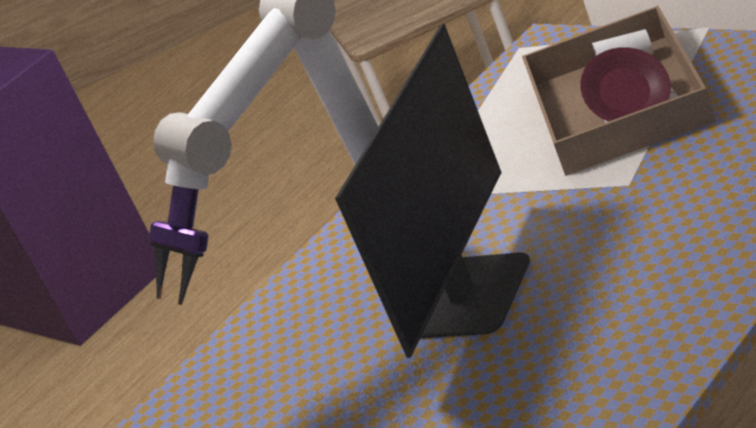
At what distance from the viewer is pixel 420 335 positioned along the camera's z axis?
2693 mm

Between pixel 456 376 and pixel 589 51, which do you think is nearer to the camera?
pixel 456 376

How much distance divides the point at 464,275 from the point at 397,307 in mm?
280

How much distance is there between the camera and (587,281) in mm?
2806

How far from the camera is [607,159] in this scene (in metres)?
3.102

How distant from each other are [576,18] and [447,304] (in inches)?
94.04

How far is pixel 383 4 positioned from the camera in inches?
178.27

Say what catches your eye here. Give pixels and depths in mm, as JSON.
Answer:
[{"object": "monitor", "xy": [431, 208], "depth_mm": 2769}]

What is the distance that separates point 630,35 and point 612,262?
2.259ft

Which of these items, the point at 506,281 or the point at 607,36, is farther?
the point at 607,36

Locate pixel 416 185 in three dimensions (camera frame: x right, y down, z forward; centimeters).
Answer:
(6.5, -4.7, 273.0)

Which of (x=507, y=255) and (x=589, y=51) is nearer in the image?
(x=507, y=255)

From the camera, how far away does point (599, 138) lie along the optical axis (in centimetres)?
307.8

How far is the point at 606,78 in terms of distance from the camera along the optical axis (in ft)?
10.536

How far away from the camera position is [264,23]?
9.016ft

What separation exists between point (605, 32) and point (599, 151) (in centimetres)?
40.8

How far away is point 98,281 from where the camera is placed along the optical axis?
14.901 feet

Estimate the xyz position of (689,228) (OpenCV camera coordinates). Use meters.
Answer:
(0.538, 0.025, 2.825)
